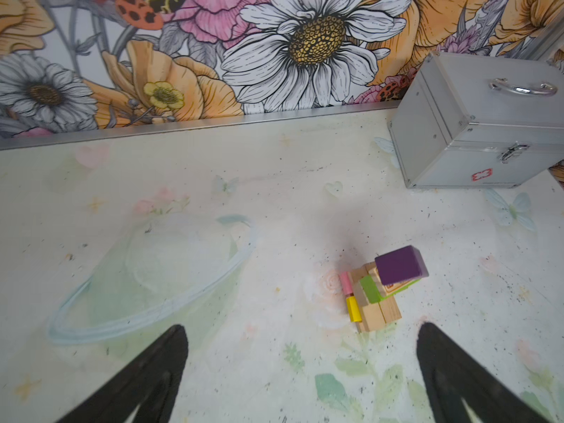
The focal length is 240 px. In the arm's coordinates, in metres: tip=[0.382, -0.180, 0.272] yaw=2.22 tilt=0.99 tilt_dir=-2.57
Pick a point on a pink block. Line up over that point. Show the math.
Pink block: at (346, 283)
Going straight down, the gripper lands at: (277, 346)
Error right in the image ≈ 0.093 m
Error up in the image ≈ 0.073 m
Image right, in the arm's axes = (cos(yaw), sin(yaw)) = (cos(2.22), sin(2.22)) = (-0.605, 0.797)
Image up, in the arm's axes = (-sin(yaw), cos(yaw)) = (-0.797, -0.605)
Move = error right × image right + error up × image up = 0.093 × (-0.605, 0.797) + 0.073 × (-0.797, -0.605) = (-0.114, 0.030) m
Target = tip + move = (0.382, -0.180) + (-0.114, 0.030) = (0.268, -0.150) m
Length of the move = √((-0.114)² + 0.030²) = 0.118 m
Lined up to begin with (within 0.02 m)? 0.118 ≥ 0.02, so no
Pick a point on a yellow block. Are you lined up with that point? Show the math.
Yellow block: at (354, 308)
Going straight down, the gripper lands at: (277, 346)
Error right in the image ≈ 0.101 m
Error up in the image ≈ 0.042 m
Image right, in the arm's axes = (cos(yaw), sin(yaw)) = (cos(2.22), sin(2.22)) = (-0.605, 0.797)
Image up, in the arm's axes = (-sin(yaw), cos(yaw)) = (-0.797, -0.605)
Move = error right × image right + error up × image up = 0.101 × (-0.605, 0.797) + 0.042 × (-0.797, -0.605) = (-0.095, 0.055) m
Target = tip + move = (0.382, -0.180) + (-0.095, 0.055) = (0.287, -0.125) m
Length of the move = √((-0.095)² + 0.055²) = 0.110 m
Lined up (within 0.02 m)? 0.110 ≥ 0.02, so no
